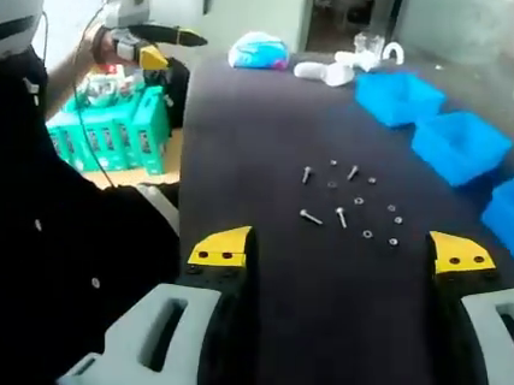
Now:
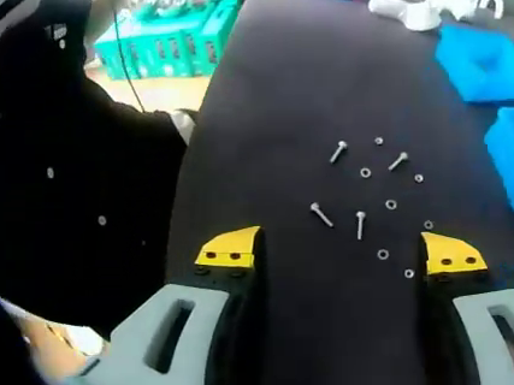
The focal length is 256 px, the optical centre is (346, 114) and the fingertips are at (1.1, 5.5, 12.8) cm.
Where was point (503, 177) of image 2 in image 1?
[435, 166]
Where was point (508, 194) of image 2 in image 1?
[444, 177]
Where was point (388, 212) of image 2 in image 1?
[358, 206]
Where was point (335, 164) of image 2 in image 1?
[307, 183]
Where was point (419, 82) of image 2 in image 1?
[349, 119]
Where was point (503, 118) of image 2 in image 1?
[421, 126]
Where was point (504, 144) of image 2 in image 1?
[428, 143]
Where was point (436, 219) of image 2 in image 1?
[396, 203]
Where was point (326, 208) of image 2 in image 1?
[312, 212]
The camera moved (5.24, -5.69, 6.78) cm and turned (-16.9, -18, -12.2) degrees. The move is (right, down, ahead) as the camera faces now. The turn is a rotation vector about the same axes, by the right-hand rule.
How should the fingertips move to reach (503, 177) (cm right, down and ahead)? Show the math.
Same point in image 1: (435, 166)
Lens distortion: too large to triangulate
Depth by eye ≈ 25.2 cm
Right of the camera ≈ 18.3 cm
Down from the camera ≈ 7.3 cm
Offset = (right, down, depth) − fingertips = (18.3, 7.3, 25.2) − (1.1, 5.5, 12.8) = (17.2, 1.8, 12.4) cm
Would closing now pinch that exact spot? no
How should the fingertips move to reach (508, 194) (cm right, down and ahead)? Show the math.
Same point in image 1: (444, 177)
Lens distortion: too large to triangulate
Depth by eye ≈ 24.1 cm
Right of the camera ≈ 18.5 cm
Down from the camera ≈ 9.1 cm
Offset = (right, down, depth) − fingertips = (18.5, 9.1, 24.1) − (1.1, 5.5, 12.8) = (17.4, 3.6, 11.3) cm
Would closing now pinch that exact spot? no
